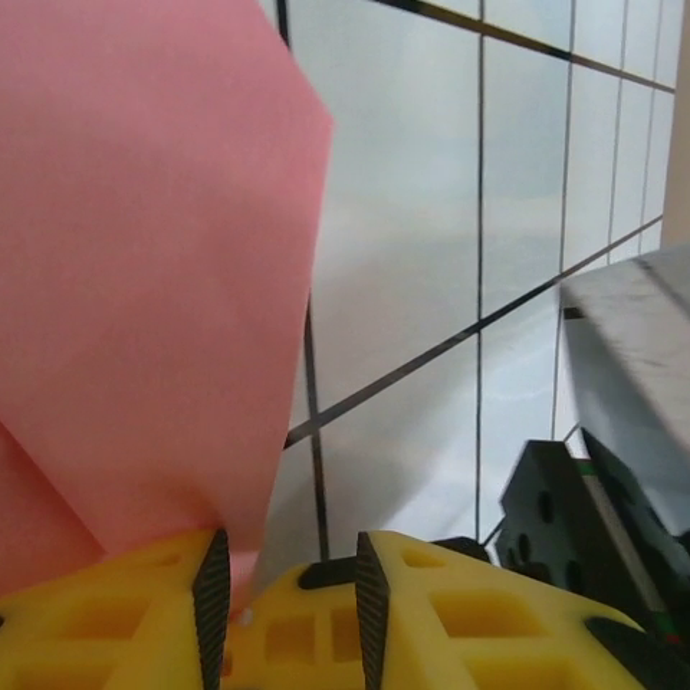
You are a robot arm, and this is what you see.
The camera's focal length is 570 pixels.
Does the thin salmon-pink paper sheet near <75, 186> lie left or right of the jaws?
Left, judging by the image.

